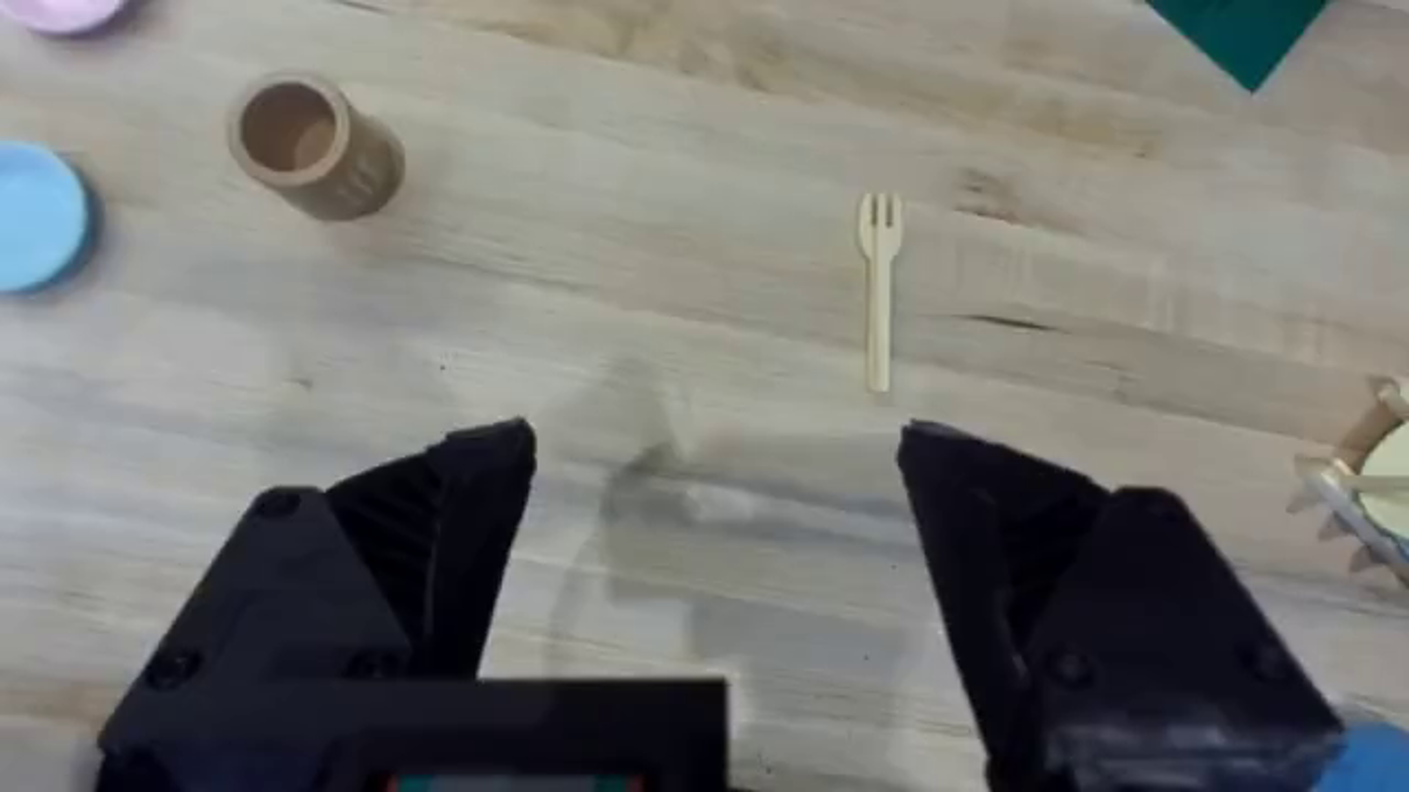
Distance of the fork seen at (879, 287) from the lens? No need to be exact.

roughly 45 cm

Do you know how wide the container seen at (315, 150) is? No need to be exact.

roughly 6 cm

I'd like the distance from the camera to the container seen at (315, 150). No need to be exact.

roughly 42 cm

